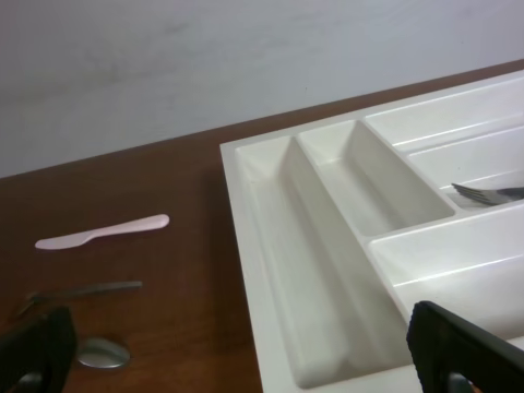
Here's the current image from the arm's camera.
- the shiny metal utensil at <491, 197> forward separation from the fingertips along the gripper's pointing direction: 23.5 centimetres.
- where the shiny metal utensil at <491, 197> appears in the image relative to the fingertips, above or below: Above.
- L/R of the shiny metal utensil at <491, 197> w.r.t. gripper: Right.
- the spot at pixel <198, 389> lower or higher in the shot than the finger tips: Lower.
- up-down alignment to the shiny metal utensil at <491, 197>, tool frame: Down: 7.7 centimetres.
